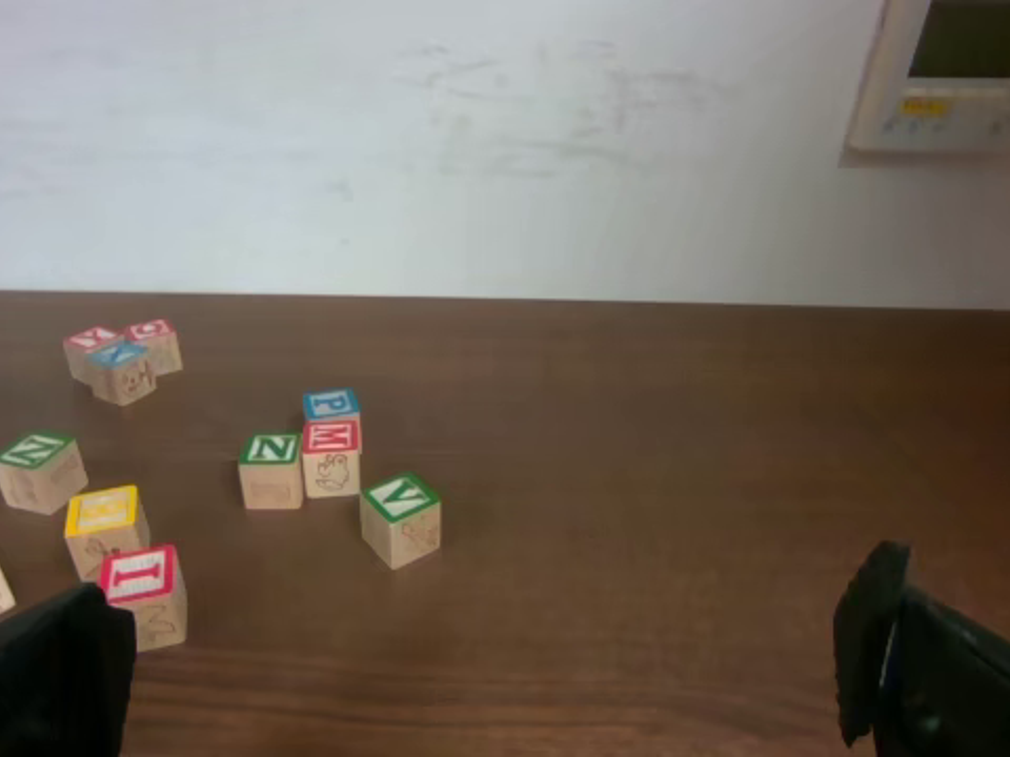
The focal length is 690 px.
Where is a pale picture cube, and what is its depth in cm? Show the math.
Location: (36, 465)
Edges: (25, 436), (56, 510)
Size in the image = √((56 − 25)² + (510 − 436)²) = 80 px
Actual size ≈ 4.3 cm
Distance = focal length × actual size ÷ size in the image = 690 × 4.3 ÷ 80 = 37.1 cm
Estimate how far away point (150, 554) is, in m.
0.29
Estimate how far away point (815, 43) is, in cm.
53.1
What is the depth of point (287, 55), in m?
0.53
